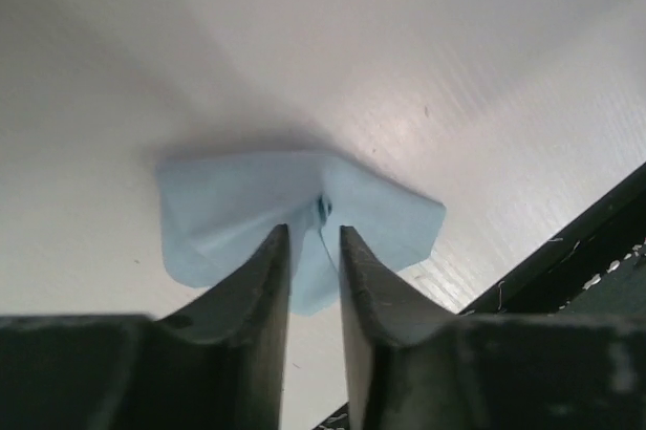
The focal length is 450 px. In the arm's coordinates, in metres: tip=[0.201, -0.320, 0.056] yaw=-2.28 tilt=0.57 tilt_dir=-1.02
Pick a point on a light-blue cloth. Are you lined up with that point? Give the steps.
Light-blue cloth: pixel (234, 194)
Spot straight below the gripper: (294, 189)
Offset right in the picture ≈ -0.025 m
Offset up in the picture ≈ 0.000 m
Picture right, in the arm's axes = (cos(yaw), sin(yaw)) = (cos(-2.28), sin(-2.28)) = (-0.651, -0.759)
Picture up, in the arm's axes = (-sin(yaw), cos(yaw)) = (0.759, -0.651)
Move = offset right · picture right + offset up · picture up = -0.025 · (-0.651, -0.759) + 0.000 · (0.759, -0.651) = (0.016, 0.019) m
Target = tip + move = (0.201, -0.320) + (0.016, 0.019) = (0.217, -0.301) m
Length of the move = √(0.016² + 0.019²) = 0.025 m
Lined up (within 0.02 m)? 0.025 ≥ 0.02, so no
